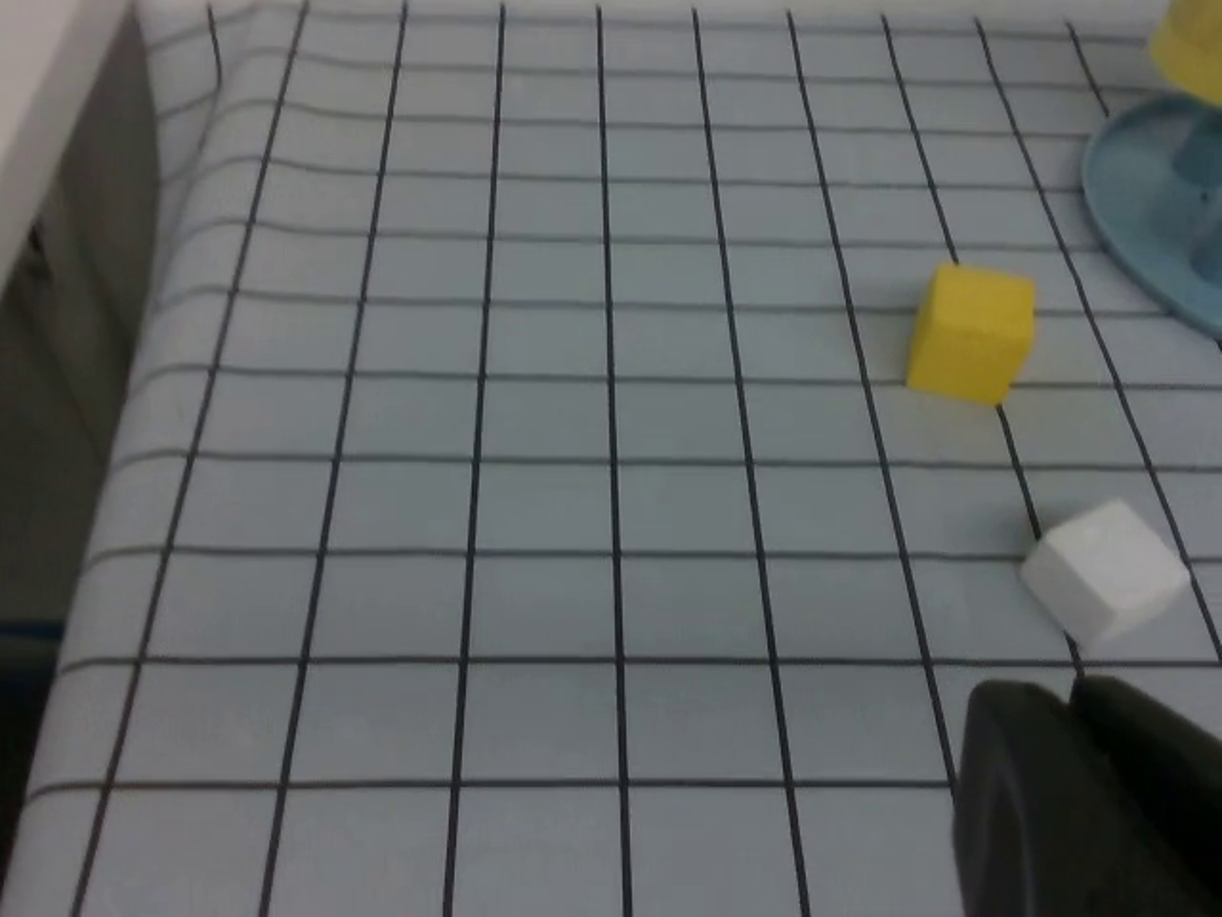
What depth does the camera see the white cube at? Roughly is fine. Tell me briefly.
The white cube sits about 0.39 m away.
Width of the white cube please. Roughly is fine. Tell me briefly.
0.04 m
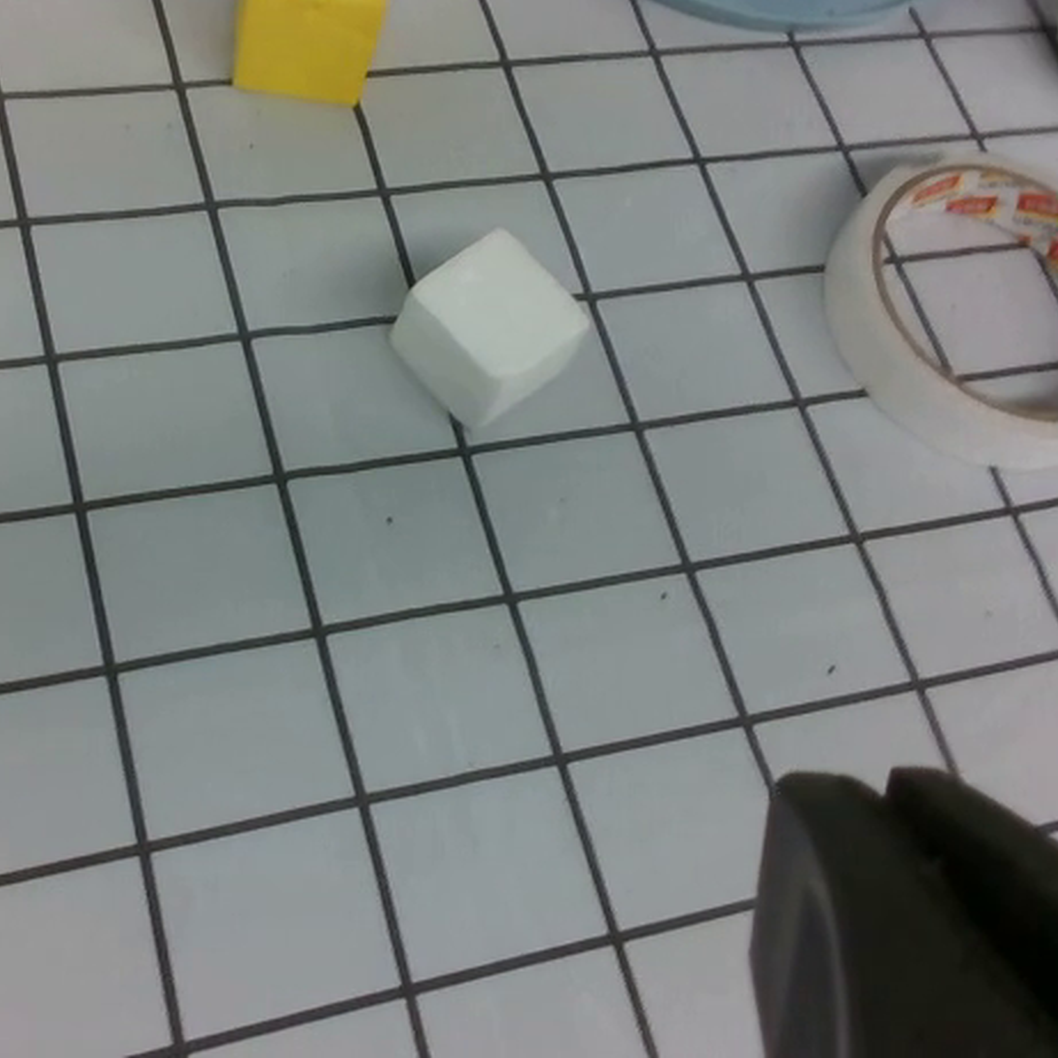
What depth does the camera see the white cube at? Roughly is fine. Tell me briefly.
The white cube sits about 0.36 m away.
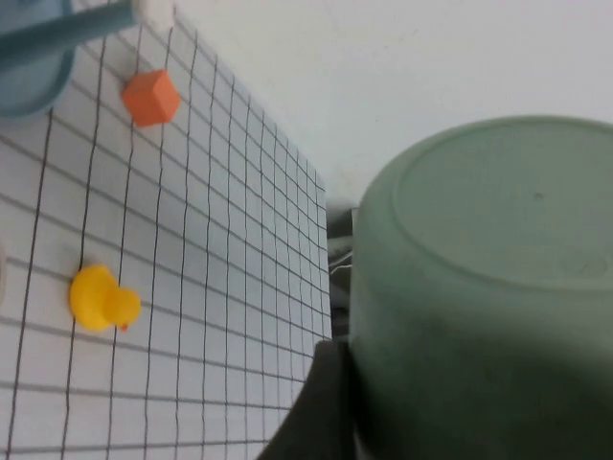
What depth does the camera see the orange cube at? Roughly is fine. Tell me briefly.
The orange cube sits about 0.43 m away.
